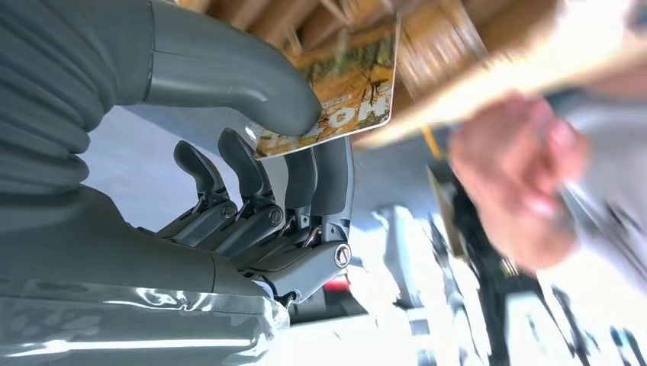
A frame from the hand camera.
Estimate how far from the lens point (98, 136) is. 53.1 inches
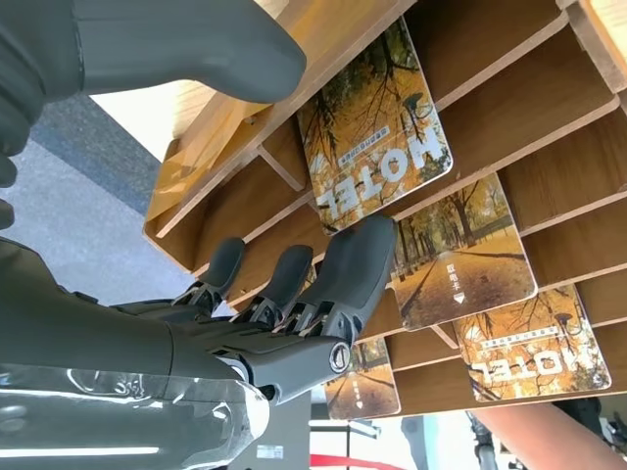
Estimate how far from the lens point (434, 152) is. 5.4 inches
